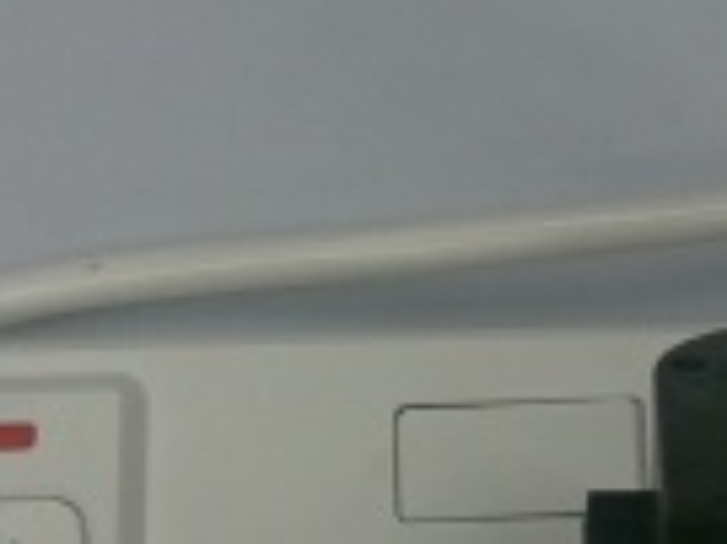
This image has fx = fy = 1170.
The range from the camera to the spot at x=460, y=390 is fourteen centimetres.
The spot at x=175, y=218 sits eighteen centimetres from the camera.
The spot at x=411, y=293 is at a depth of seventeen centimetres.
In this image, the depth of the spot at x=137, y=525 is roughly fourteen centimetres.
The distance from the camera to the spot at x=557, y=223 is fifteen centimetres.
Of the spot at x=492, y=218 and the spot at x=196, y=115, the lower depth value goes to the spot at x=492, y=218.
